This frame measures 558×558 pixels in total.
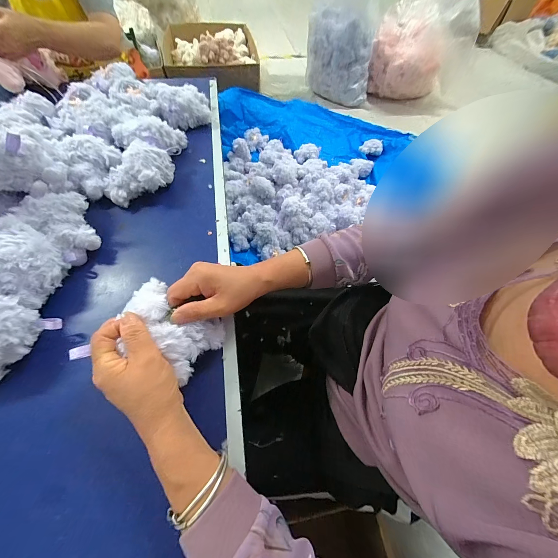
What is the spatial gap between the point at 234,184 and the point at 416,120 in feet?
4.842

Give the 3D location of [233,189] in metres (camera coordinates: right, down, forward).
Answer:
(-0.201, -0.392, 1.115)

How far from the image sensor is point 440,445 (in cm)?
20.6

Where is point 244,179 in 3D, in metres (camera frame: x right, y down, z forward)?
(-0.159, -0.454, 1.159)

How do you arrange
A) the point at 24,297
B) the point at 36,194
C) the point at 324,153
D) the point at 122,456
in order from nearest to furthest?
1. the point at 122,456
2. the point at 24,297
3. the point at 36,194
4. the point at 324,153

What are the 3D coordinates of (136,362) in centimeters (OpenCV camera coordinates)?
(-14.2, 8.3, 25.2)

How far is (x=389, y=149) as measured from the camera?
1388 mm

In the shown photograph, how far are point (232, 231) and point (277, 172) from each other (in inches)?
12.82

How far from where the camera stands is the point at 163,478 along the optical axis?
23.1 centimetres

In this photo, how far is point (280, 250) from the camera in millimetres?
1051

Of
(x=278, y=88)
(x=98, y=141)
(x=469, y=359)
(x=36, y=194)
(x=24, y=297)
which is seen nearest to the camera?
(x=469, y=359)

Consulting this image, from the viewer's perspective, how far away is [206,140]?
58.5 cm

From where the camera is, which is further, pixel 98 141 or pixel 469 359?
pixel 98 141

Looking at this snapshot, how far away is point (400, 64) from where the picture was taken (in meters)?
1.477

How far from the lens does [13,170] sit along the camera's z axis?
35.8cm

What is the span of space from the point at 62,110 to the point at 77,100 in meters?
0.037

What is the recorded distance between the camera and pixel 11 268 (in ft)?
1.081

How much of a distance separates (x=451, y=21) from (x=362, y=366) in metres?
2.019

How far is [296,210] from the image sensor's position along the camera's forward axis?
1043mm

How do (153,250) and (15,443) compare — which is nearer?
(15,443)

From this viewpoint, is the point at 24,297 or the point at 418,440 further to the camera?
the point at 24,297

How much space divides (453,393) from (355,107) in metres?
1.961
